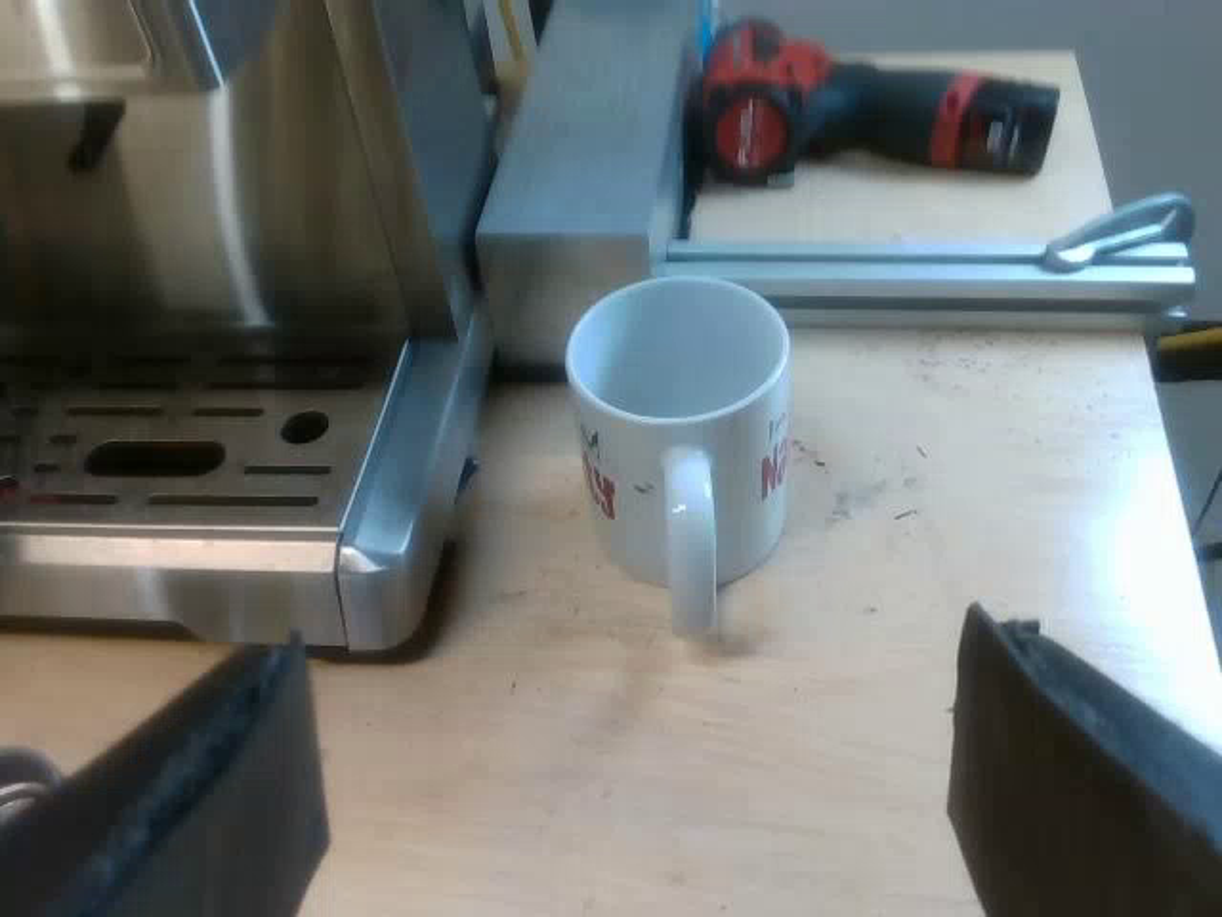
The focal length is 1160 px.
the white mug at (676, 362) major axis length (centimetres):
14
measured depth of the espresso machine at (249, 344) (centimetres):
51
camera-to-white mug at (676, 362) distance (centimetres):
47
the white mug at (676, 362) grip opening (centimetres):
8
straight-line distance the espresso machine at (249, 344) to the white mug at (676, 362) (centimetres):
19
